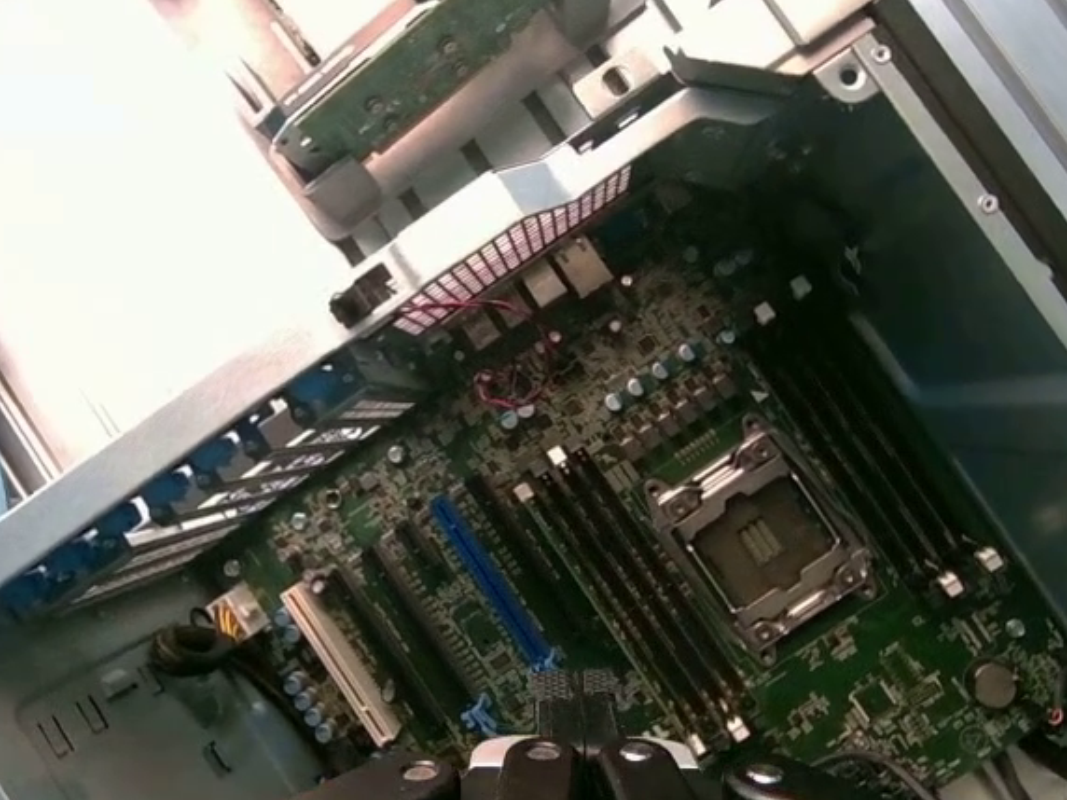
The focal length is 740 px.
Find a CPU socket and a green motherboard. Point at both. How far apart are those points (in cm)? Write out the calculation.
CPU socket: pixel (758, 534), depth ≈ 34.4 cm
Green motherboard: pixel (485, 547), depth ≈ 35.5 cm
Difference across the image ≈ 12.9 cm
Depth difference = 35.5 - 34.4 = 1.1 cm
Total distance = sqrt(difference across the image^2 + depth difference^2) = sqrt(12.9^2 + 1.1^2) = 12.9 cm
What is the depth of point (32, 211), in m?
0.389
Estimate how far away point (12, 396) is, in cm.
39.4
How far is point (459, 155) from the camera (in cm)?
37.8
